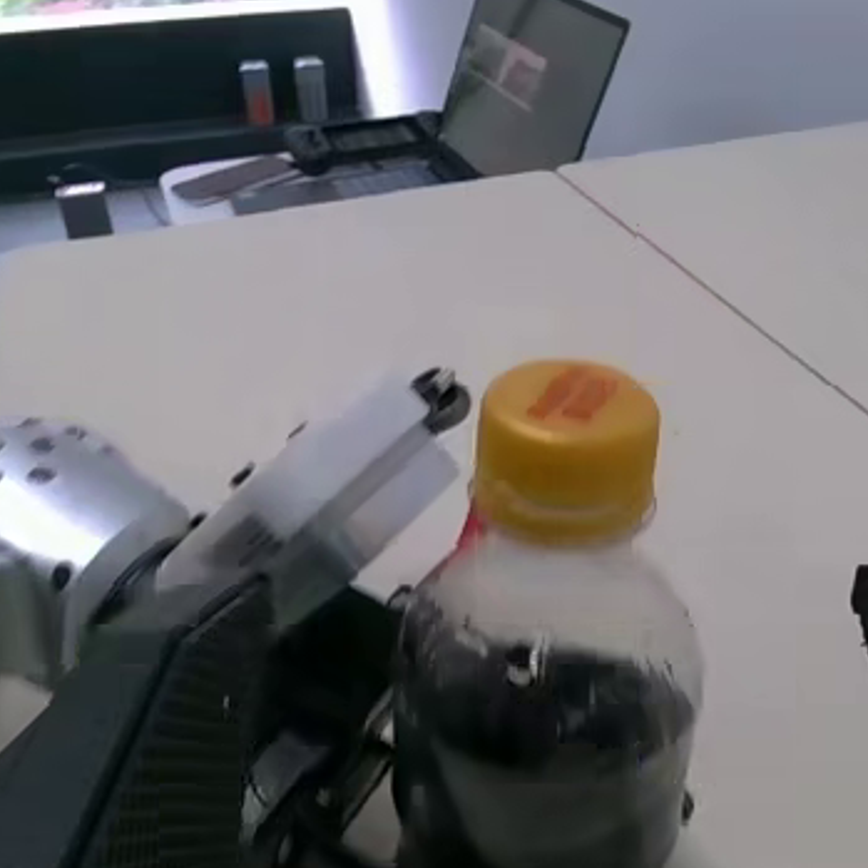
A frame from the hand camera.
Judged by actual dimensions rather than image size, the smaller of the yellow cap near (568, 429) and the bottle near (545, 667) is the yellow cap.
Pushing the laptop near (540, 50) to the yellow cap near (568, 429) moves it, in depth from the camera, closer
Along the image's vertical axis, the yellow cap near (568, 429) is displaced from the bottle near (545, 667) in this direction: up.
